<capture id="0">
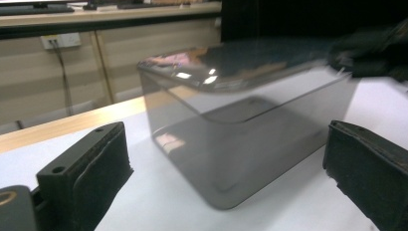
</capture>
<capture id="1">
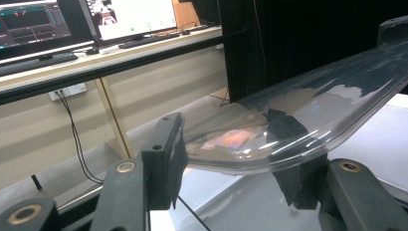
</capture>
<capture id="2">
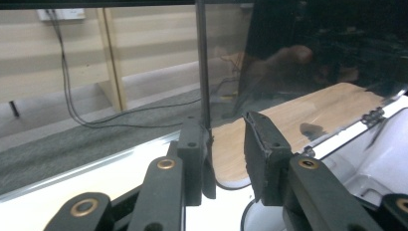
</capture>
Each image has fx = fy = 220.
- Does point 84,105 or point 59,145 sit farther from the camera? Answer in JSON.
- {"answer": "point 84,105"}
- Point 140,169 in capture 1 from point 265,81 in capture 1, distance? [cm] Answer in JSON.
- {"answer_cm": 145.8}
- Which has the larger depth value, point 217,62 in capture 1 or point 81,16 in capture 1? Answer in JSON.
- {"answer": "point 217,62 in capture 1"}
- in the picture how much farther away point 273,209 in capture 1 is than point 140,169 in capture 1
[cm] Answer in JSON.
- {"answer_cm": 17.5}
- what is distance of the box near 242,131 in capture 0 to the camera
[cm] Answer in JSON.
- {"answer_cm": 16.0}
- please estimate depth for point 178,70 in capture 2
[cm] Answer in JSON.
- {"answer_cm": 187.7}
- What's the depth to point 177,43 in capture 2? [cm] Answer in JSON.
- {"answer_cm": 135.9}
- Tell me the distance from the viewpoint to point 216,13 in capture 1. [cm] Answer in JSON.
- {"answer_cm": 176.4}
